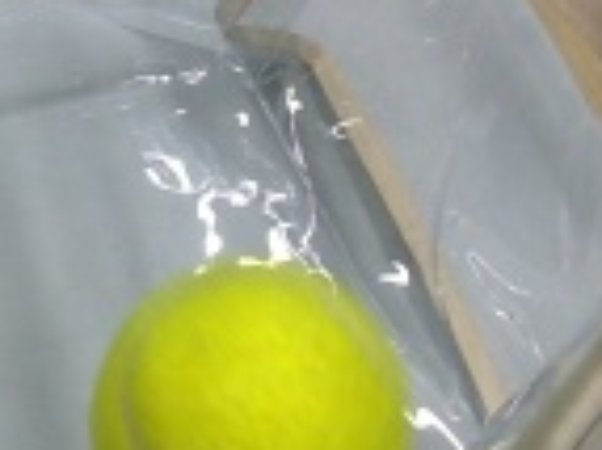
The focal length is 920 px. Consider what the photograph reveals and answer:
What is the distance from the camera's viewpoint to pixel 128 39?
385 mm

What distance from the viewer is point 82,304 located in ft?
1.098

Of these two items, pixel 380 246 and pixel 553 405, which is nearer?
pixel 553 405

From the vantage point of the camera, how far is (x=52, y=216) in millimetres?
346

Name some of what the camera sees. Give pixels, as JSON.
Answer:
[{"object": "tennis ball", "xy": [250, 426]}]

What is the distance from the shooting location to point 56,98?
368 millimetres

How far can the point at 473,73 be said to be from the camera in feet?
1.403

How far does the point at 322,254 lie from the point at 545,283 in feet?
0.311

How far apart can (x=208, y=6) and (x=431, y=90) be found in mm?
108

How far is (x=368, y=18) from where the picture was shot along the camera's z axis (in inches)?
16.74

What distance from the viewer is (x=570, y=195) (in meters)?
0.413

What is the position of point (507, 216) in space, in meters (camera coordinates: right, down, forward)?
(0.087, -0.005, 0.398)

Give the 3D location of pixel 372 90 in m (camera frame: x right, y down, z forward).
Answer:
(0.031, -0.061, 0.407)

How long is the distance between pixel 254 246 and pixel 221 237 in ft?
0.045

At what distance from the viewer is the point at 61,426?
0.314 meters

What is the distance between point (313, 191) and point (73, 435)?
13.5cm
